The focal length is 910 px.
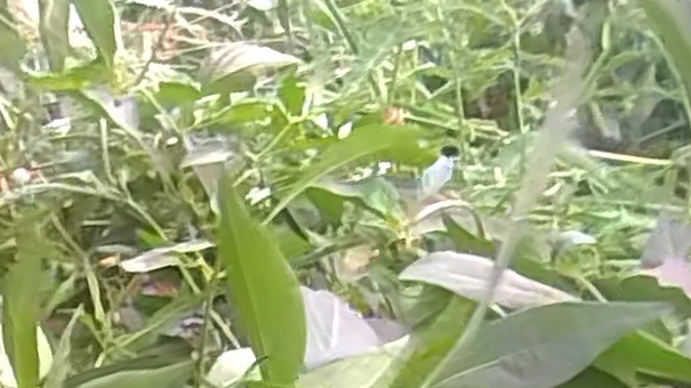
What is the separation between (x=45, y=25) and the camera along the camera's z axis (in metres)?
0.672

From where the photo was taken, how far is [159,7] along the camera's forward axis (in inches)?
25.40

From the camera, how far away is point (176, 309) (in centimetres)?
39.4

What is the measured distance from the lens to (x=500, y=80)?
58.9 centimetres

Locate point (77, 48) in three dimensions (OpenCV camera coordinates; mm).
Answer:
(-196, -106, 665)

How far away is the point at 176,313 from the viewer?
0.394m

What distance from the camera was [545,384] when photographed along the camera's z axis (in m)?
0.185

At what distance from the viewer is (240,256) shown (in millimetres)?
231

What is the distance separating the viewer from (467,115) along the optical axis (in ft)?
2.016

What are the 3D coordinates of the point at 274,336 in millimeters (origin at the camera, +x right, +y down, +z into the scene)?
(-18, 36, 228)

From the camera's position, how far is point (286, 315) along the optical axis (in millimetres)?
226
